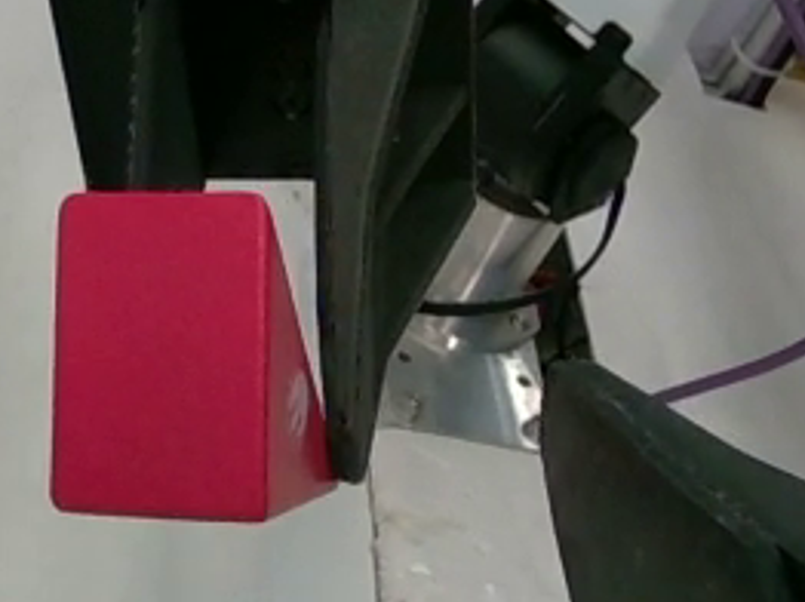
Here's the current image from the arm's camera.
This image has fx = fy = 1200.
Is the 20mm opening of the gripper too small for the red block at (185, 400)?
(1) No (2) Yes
2
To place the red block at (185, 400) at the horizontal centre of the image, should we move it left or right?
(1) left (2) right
2
